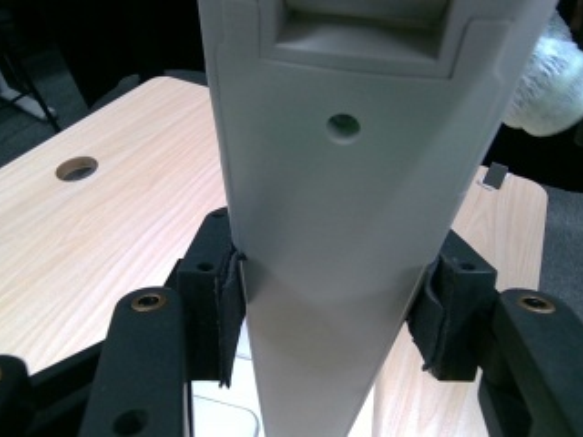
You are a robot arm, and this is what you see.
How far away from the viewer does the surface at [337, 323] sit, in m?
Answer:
Looking through the camera, the surface at [337, 323] is about 0.095 m away.
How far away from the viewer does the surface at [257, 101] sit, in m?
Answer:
Looking through the camera, the surface at [257, 101] is about 0.060 m away.
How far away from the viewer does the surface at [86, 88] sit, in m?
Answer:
Looking through the camera, the surface at [86, 88] is about 1.203 m away.
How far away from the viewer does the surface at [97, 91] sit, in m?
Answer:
Looking through the camera, the surface at [97, 91] is about 1.221 m away.
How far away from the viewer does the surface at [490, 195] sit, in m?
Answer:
Looking through the camera, the surface at [490, 195] is about 0.455 m away.
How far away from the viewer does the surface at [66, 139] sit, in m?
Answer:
Looking through the camera, the surface at [66, 139] is about 0.524 m away.
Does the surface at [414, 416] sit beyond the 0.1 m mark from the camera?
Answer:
yes
